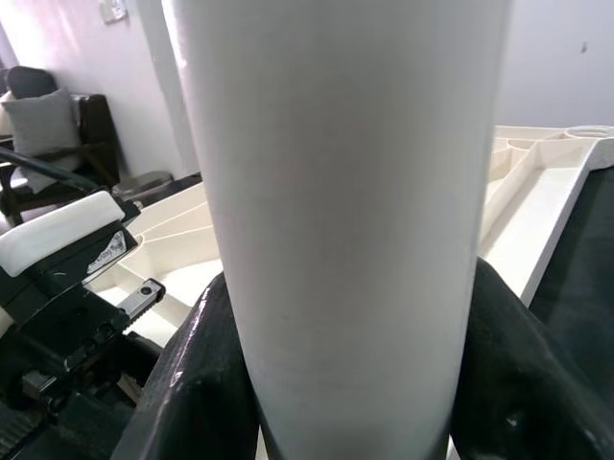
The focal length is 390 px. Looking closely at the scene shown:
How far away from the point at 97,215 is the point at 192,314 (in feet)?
0.40

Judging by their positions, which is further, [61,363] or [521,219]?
[521,219]

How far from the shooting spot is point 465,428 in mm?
61

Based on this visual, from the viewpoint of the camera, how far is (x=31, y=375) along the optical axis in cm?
16.7

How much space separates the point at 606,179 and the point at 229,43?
0.46 m

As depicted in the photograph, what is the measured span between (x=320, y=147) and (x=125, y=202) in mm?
155

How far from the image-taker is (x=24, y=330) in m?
0.16

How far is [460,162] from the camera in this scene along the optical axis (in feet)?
0.18

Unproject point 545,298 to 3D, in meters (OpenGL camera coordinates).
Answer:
(0.146, -0.044, -0.232)

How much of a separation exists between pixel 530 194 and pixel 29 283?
0.37m

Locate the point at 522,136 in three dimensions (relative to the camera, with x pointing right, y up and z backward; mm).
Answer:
(254, 105, -449)

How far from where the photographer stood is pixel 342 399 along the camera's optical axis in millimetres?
55

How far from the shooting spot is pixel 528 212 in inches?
12.39

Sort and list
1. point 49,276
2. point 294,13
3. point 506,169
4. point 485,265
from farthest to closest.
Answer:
point 506,169 > point 49,276 > point 485,265 > point 294,13

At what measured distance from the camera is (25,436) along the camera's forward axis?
169 millimetres

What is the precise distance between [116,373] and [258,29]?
19.9 cm

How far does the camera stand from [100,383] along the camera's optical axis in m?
0.19

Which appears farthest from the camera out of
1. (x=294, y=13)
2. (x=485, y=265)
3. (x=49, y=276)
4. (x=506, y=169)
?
(x=506, y=169)

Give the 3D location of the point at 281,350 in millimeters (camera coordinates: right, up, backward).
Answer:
(-3, -18, -55)

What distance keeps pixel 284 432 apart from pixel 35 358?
154mm

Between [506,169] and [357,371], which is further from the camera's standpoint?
[506,169]

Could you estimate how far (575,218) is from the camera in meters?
0.32

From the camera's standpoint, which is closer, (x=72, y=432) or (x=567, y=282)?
(x=72, y=432)
